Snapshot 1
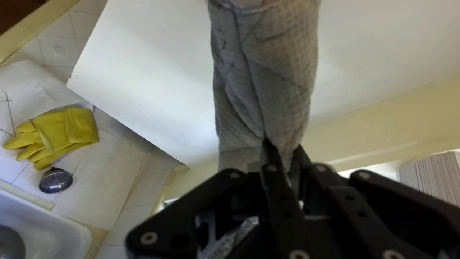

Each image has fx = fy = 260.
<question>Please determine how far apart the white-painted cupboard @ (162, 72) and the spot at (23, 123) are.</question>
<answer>approx. 0.583 m</answer>
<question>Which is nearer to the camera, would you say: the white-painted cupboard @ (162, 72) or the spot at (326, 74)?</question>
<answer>the spot at (326, 74)</answer>
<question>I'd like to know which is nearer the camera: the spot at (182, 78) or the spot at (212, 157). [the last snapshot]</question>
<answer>the spot at (182, 78)</answer>
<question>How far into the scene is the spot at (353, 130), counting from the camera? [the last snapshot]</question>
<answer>approx. 0.349 m</answer>
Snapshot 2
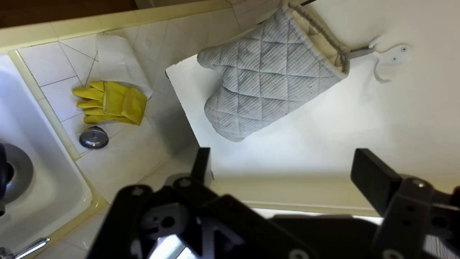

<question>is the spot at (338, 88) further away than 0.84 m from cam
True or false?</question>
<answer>false</answer>
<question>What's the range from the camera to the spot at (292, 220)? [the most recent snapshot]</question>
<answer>approx. 0.095 m</answer>
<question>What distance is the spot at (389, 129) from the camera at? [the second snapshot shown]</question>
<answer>approx. 0.430 m</answer>
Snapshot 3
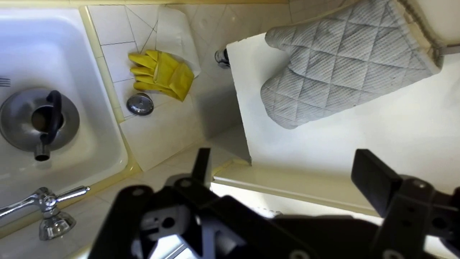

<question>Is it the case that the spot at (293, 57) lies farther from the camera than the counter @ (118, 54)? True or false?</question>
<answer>false</answer>
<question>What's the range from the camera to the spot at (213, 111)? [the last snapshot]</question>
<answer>approx. 1.061 m</answer>
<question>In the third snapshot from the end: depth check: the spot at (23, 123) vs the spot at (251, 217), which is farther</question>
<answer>the spot at (23, 123)</answer>
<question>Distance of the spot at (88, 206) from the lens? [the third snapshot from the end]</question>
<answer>approx. 0.796 m</answer>
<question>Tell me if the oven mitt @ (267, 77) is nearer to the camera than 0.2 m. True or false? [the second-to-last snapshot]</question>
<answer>false</answer>
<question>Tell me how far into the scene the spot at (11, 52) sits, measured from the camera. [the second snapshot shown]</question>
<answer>approx. 0.696 m</answer>
